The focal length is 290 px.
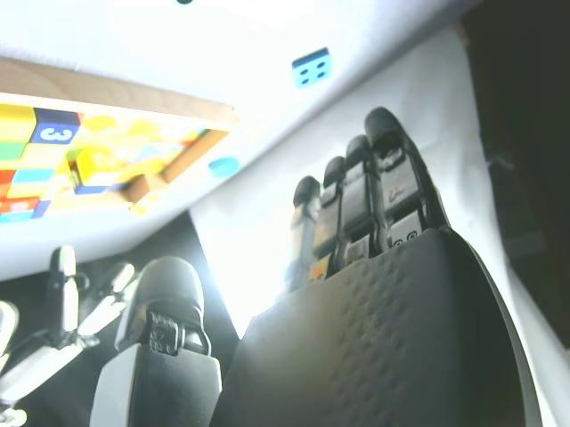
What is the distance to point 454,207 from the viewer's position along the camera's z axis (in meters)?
0.446

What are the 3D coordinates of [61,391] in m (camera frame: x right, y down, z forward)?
(-0.674, 0.458, 0.794)

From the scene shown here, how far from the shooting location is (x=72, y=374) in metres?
0.815

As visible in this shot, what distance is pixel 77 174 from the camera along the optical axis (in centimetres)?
28.6

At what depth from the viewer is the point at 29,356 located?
0.324 meters

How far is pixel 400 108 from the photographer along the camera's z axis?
1.502 feet

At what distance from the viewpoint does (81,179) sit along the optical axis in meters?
0.281

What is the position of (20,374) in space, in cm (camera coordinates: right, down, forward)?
(-32.3, 16.7, 32.1)

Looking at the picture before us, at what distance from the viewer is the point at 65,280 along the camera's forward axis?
0.337m

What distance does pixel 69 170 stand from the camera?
0.287 meters

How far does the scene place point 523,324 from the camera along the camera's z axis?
0.423 metres
